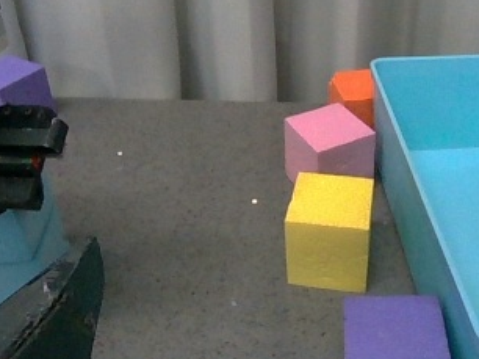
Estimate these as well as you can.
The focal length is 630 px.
Q1. Longest visible extent of the yellow block at pixel (327, 223)? [millimeters] Roughly is fine.
A1. 83 millimeters.

Q2. Give me the width of the yellow block at pixel (327, 223), please. [millimeters] Roughly is fine.
A2. 59 millimeters.

